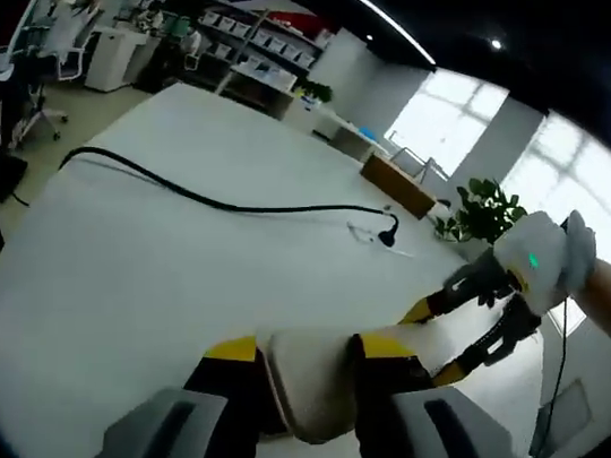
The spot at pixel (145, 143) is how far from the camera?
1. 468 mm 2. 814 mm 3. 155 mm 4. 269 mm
4.
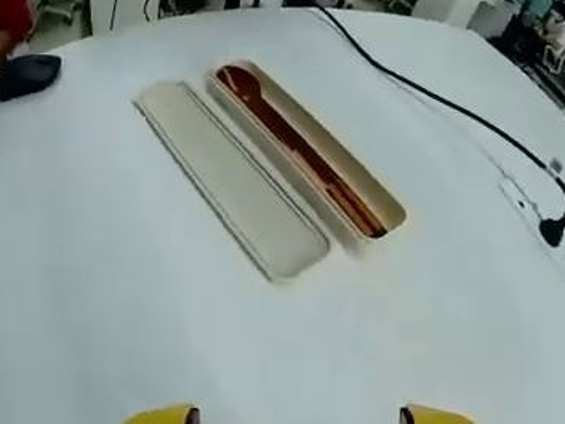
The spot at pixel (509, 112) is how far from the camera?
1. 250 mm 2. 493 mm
2.
